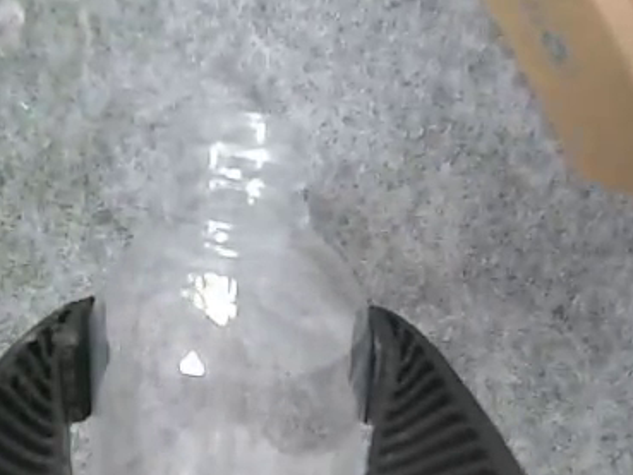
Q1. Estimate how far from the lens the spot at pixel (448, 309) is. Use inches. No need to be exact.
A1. 8in

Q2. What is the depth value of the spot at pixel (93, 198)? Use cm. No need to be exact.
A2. 19cm

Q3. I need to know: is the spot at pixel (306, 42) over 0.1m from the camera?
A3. Yep

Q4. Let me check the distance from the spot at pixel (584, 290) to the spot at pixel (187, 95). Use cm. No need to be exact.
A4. 12cm

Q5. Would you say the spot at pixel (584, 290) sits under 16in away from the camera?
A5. Yep

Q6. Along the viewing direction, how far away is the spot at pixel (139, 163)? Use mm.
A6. 191mm

